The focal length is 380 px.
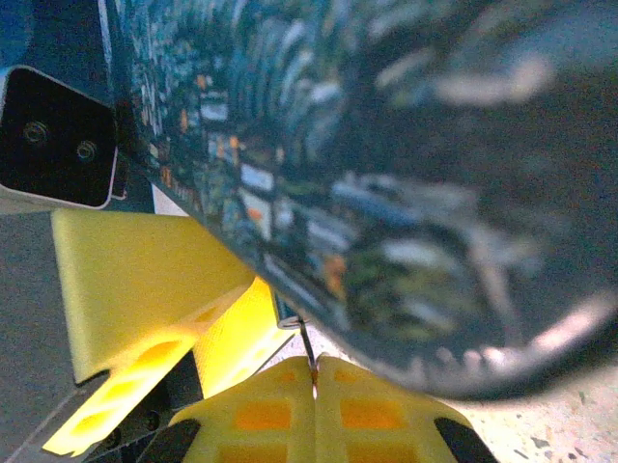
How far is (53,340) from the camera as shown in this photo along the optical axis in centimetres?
7.0

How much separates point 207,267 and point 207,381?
0.067 metres

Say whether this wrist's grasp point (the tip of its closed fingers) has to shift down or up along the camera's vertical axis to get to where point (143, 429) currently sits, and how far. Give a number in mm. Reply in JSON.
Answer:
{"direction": "down", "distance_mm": 33}

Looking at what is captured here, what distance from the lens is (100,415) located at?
0.082 m

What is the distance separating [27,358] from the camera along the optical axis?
2.82 inches

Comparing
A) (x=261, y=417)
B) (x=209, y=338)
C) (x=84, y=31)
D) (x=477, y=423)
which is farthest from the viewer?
(x=84, y=31)

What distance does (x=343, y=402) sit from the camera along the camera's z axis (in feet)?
0.226

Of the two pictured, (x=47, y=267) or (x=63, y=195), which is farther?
(x=63, y=195)

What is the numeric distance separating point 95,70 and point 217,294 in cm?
63.5

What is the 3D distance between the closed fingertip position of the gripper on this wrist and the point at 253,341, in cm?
3.5

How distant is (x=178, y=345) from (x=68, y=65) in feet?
2.071

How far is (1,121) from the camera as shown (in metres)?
0.119

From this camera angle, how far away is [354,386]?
7.5cm

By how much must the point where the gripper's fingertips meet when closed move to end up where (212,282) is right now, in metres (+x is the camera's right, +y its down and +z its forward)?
(-0.022, -0.025, -0.013)

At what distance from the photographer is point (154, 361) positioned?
0.273ft

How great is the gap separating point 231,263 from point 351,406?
0.038m

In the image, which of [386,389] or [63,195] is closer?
[386,389]

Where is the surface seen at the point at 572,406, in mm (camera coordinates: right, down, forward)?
(58, 38, 83)

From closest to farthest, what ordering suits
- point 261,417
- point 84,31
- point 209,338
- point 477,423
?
point 261,417 < point 477,423 < point 209,338 < point 84,31

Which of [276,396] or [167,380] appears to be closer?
[276,396]

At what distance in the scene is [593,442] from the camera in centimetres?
8.1

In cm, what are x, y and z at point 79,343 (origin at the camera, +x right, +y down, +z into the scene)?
(-4.2, 2.0, 6.8)

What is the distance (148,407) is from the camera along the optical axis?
0.433 feet

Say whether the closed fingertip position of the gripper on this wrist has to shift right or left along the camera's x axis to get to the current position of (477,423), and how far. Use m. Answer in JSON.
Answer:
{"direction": "right", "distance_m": 0.046}

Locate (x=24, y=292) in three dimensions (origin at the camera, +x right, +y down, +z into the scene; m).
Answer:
(-0.057, 0.011, 0.074)

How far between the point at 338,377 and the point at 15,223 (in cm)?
7.4

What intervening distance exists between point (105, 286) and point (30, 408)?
0.086 ft
